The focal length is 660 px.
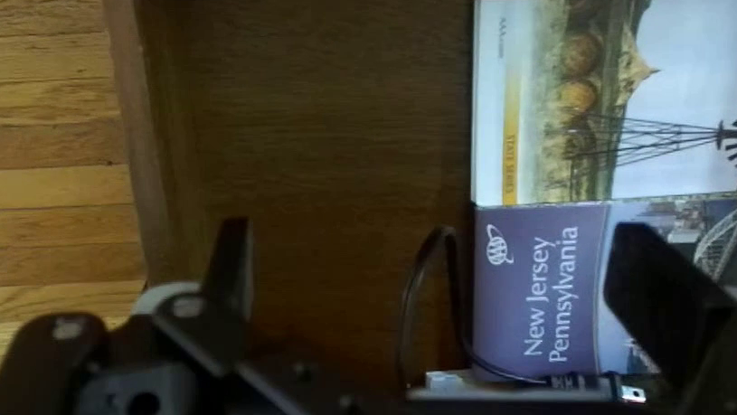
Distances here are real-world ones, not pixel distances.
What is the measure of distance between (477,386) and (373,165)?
0.426 feet

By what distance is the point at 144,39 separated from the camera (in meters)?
0.22

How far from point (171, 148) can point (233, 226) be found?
0.399ft

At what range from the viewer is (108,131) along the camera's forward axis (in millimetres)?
751

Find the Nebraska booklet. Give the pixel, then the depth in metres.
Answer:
[685,72], 0.304 metres

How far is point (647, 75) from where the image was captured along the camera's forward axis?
303 mm

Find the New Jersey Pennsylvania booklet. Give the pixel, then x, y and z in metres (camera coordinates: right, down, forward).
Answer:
(551, 272), at (0.087, 0.031, 0.334)

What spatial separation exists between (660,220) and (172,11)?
24.3 cm

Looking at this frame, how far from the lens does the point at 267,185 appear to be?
12.43 inches

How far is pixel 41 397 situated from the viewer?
0.290 ft

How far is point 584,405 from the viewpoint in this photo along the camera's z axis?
100 millimetres

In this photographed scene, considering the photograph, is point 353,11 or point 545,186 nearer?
point 353,11

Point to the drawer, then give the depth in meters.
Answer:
(315, 91), 0.301 meters

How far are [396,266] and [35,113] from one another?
58.3 centimetres

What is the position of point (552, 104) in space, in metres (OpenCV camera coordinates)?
(0.082, -0.047, 0.305)

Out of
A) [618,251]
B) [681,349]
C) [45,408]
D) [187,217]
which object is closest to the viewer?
[45,408]

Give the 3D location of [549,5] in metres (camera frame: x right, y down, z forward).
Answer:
(0.076, -0.086, 0.287)

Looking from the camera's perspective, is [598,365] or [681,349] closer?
[681,349]

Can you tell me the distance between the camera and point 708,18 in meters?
0.29

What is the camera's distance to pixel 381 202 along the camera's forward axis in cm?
32.5
